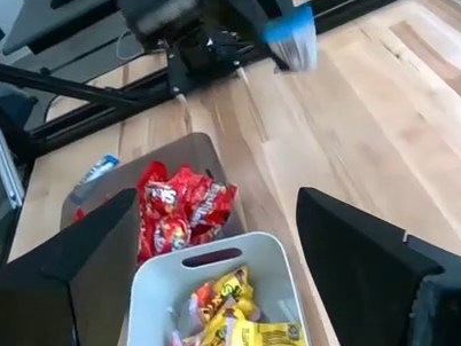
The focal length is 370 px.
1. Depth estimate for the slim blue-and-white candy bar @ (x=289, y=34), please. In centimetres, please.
Roughly 23.4 centimetres.
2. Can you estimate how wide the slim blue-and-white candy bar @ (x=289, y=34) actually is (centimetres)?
Roughly 3.1 centimetres.
